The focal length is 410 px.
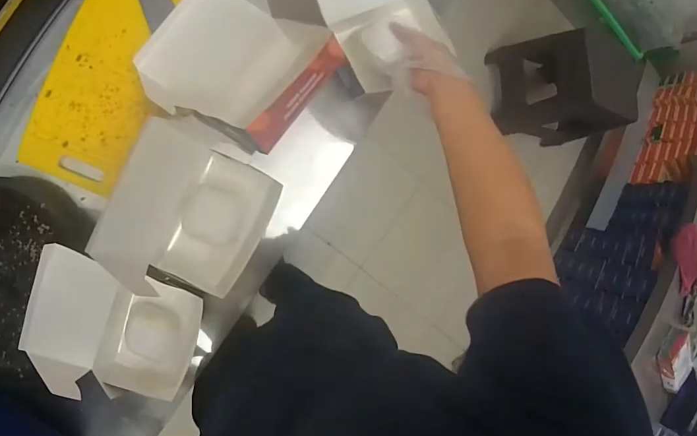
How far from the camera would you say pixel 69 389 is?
0.425 meters

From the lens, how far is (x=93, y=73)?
50.3 centimetres

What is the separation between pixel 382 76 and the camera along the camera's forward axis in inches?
21.31

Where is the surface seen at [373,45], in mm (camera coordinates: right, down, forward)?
(44, -247, 546)

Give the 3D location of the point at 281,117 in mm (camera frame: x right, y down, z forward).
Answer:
(-80, -127, 494)

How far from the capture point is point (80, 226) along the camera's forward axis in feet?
1.624

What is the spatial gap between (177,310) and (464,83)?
513mm

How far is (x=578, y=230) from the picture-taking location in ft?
4.832

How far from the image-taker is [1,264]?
469mm

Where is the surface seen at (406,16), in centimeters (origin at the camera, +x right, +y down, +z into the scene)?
(10.9, -33.8, 61.8)

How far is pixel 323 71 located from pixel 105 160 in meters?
0.344

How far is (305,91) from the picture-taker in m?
0.502

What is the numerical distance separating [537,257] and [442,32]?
41.7 centimetres

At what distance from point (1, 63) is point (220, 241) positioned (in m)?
0.501

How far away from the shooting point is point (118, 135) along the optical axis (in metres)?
0.522

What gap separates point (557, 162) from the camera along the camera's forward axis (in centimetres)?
162.3
